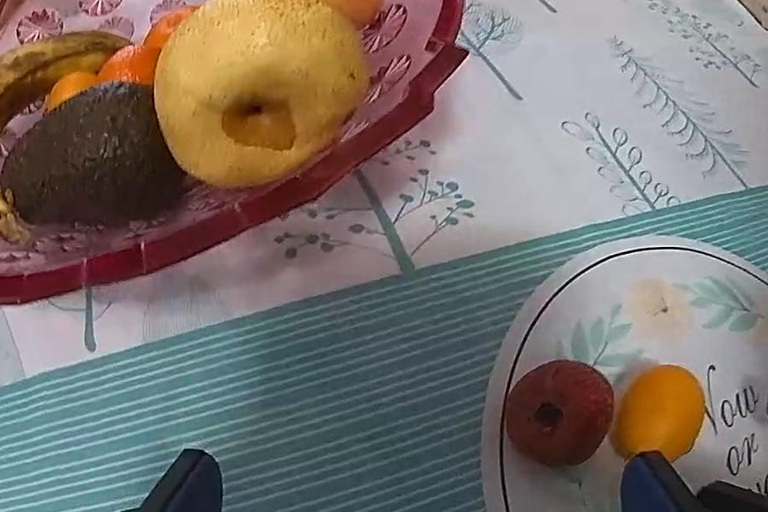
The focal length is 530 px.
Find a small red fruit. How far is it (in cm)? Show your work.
Position in the image: (558, 410)
Opposite edges: (559, 360), (559, 465)
Apparent size = 465 − 360 = 105 px
Real size ≈ 3.3 cm
Depth = focal length × real size ÷ apparent size = 530 × 3.3 ÷ 105 = 16.7 cm
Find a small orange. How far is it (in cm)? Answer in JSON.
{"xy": [76, 80], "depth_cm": 20.1}
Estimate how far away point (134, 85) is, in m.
0.165
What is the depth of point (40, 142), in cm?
15.3
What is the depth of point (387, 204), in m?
0.220
